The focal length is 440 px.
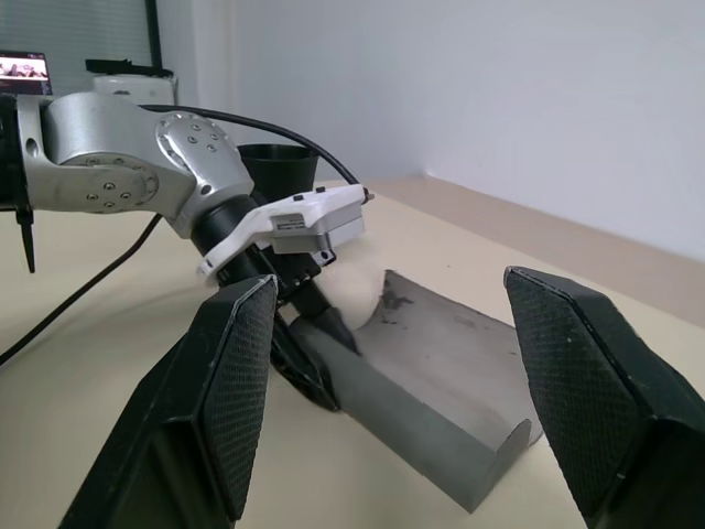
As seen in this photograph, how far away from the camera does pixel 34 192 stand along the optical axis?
8.54 inches

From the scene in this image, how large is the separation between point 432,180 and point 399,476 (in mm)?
689

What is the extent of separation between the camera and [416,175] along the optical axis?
857mm

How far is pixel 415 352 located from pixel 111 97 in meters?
0.245

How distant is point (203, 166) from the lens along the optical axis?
254 mm

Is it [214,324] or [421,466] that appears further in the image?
[421,466]

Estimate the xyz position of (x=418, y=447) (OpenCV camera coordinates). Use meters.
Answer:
(0.035, 0.092, 0.217)

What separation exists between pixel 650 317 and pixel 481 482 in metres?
0.278

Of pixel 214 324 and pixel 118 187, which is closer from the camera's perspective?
pixel 214 324

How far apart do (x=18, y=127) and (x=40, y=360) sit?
149 mm

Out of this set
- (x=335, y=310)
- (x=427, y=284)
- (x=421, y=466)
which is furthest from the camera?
(x=427, y=284)

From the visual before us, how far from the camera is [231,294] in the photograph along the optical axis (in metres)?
0.082

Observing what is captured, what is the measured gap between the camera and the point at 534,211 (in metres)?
0.683

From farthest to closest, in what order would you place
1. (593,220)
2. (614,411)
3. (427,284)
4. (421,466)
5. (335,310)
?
(593,220), (427,284), (335,310), (421,466), (614,411)

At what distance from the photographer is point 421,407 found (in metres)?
0.222

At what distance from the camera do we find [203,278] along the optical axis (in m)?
0.255

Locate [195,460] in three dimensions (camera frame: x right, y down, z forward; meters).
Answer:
(-0.021, 0.027, 0.060)

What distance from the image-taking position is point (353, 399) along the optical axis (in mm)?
245

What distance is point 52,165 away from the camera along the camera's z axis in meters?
0.211

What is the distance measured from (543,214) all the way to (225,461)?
0.696m

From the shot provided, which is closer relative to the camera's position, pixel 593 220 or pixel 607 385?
pixel 607 385

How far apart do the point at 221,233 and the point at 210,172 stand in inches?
1.43

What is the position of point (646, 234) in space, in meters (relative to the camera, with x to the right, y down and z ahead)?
(0.399, -0.039, 0.575)
